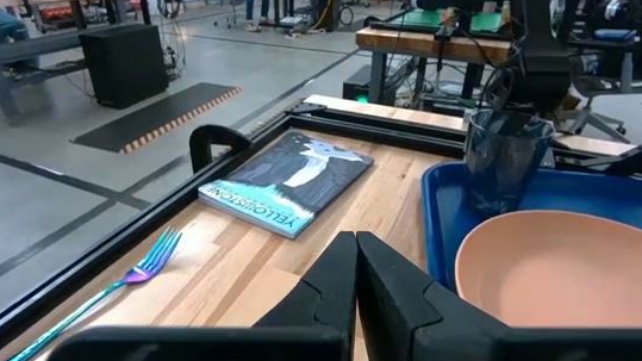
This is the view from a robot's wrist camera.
- Now determine: the point at <53, 105> or the point at <560, 212>, which is farther from the camera?
- The point at <53, 105>.
- which one closer to camera, the tray @ <442, 223> or the plate @ <588, 268>?
- The plate.
- Judging from the image, how far is the plate @ <588, 268> from the tray @ <442, 223>?
- 5.9 in.
